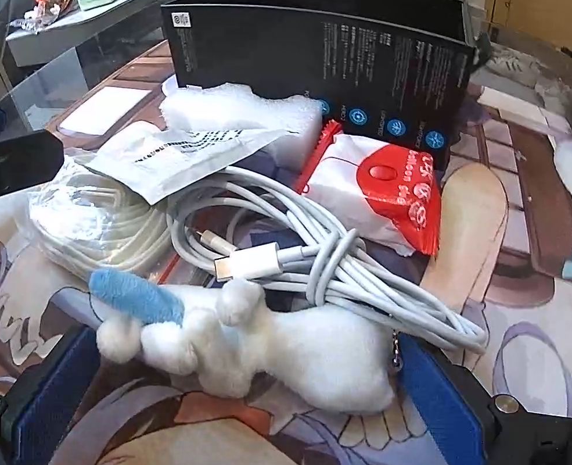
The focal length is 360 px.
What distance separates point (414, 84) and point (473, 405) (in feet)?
0.46

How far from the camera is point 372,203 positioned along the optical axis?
140 millimetres

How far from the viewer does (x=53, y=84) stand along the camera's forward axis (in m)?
0.30

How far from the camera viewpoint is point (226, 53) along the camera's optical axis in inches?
7.29

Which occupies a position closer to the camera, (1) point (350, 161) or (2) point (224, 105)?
(1) point (350, 161)

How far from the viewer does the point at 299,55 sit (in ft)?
0.56

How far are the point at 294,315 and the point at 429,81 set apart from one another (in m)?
0.12

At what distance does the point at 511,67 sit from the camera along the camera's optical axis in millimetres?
1137

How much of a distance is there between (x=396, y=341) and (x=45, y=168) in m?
0.13

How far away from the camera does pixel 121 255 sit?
0.13 m

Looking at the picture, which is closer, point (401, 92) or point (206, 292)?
point (206, 292)

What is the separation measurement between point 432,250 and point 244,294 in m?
0.08

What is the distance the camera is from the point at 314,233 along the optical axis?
12.0 centimetres

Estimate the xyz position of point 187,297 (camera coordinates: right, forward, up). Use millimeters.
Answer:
(-31, 108, -21)

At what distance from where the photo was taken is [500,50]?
4.203ft

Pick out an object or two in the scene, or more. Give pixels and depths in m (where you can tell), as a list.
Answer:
- mat (539, 246): 0.151 m
- bundled white cable (318, 235)
- white plush toy (289, 357): 0.104 m
- white pouch (184, 162): 0.129 m

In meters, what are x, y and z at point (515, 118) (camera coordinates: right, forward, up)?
(0.183, 0.227, 0.087)

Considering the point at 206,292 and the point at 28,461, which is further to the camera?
the point at 206,292
